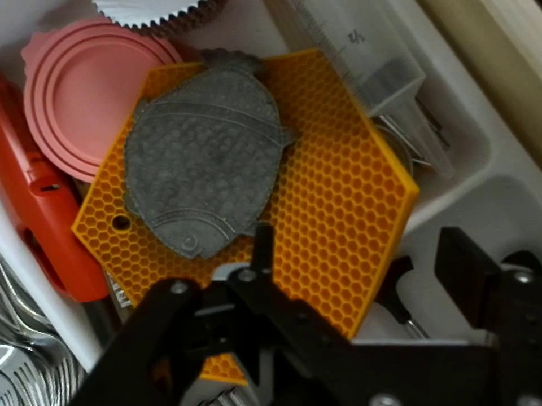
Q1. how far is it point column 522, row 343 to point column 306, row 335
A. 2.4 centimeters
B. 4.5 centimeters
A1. B. 4.5 centimeters

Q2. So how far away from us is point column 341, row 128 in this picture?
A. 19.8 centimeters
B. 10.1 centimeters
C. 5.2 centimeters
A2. A. 19.8 centimeters

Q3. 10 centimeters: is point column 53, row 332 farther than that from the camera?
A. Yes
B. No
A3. A. Yes

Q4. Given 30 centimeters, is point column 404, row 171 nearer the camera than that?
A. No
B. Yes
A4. B. Yes

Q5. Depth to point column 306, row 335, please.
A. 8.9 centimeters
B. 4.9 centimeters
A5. A. 8.9 centimeters

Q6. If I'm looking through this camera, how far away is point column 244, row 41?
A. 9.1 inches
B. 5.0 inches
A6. A. 9.1 inches

